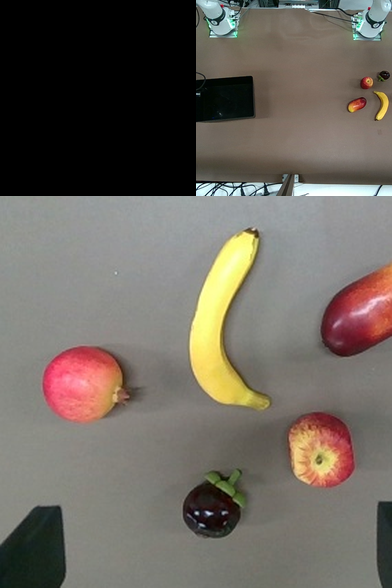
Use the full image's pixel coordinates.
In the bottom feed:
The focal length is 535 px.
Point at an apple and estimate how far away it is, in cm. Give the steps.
Location: (321, 449)
Opposite edges: (318, 412), (324, 486)
Apparent size = sqrt((324 - 318)^2 + (486 - 412)^2) = 74 px
Physical size ≈ 7.2 cm
Depth = focal length * physical size / apparent size = 535 * 7.2 / 74 = 52.1 cm
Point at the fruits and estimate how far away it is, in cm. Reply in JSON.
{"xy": [211, 511], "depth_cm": 54.7}
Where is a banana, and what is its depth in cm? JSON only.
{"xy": [219, 322], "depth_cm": 54.4}
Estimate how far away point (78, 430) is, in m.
0.594
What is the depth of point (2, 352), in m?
0.584
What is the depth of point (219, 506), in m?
0.550
